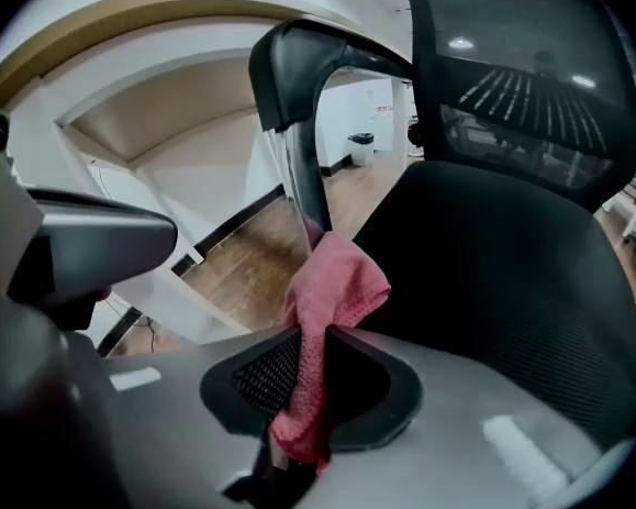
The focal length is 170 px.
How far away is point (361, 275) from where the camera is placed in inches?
4.79

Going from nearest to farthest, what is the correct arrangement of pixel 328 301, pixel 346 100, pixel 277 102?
pixel 277 102 → pixel 328 301 → pixel 346 100

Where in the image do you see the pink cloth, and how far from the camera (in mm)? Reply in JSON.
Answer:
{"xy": [331, 288], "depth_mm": 113}

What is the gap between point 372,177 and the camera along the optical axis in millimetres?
1260

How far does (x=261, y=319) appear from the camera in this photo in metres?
0.655

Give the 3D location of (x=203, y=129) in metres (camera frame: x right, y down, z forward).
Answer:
(-0.688, -0.734, 0.710)

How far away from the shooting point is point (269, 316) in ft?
2.161

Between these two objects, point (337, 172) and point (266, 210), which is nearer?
point (266, 210)

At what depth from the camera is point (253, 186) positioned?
1.145m

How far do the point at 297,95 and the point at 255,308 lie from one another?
0.753m

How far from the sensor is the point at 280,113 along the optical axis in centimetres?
7.2

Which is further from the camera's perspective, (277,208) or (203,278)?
(277,208)

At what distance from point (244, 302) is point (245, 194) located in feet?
2.648

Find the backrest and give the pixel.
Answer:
(519, 88)

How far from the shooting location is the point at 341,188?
123.2cm

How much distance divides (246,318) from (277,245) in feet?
1.406

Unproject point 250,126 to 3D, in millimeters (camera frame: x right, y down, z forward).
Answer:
(-471, -879, 916)

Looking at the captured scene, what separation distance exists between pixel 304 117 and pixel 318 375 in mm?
167

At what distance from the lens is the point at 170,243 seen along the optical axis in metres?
0.079
